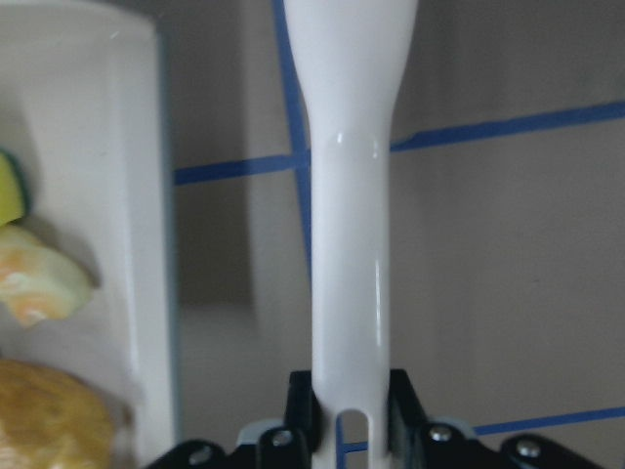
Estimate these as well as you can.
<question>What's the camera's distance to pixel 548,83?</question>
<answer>Its depth is about 0.268 meters.</answer>
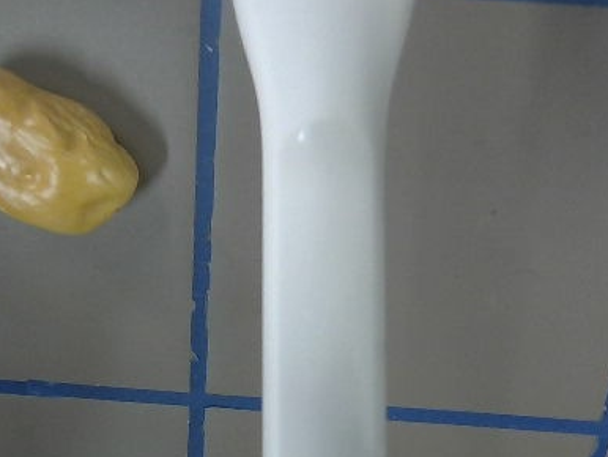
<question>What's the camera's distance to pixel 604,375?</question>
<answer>Its depth is about 0.424 meters.</answer>
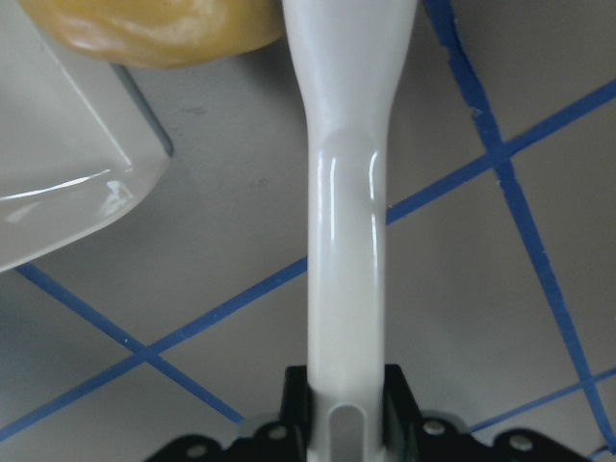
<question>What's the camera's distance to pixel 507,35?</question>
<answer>Its depth is about 0.193 meters.</answer>
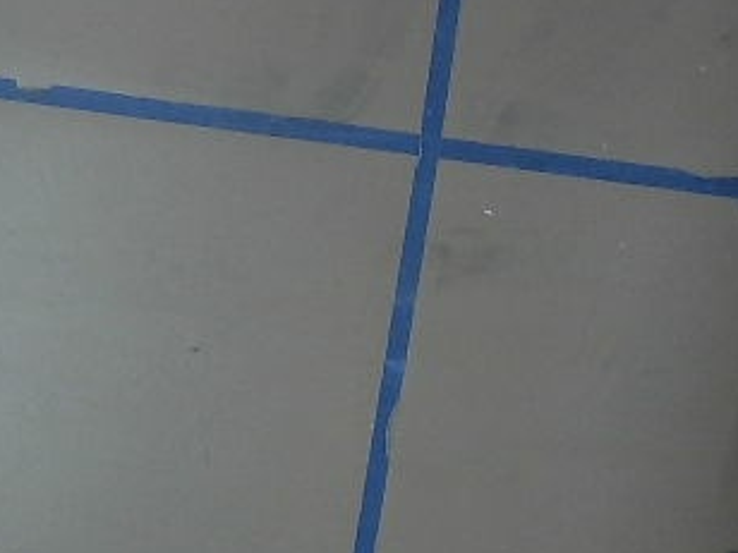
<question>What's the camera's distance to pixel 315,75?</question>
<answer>Its depth is about 0.495 meters.</answer>
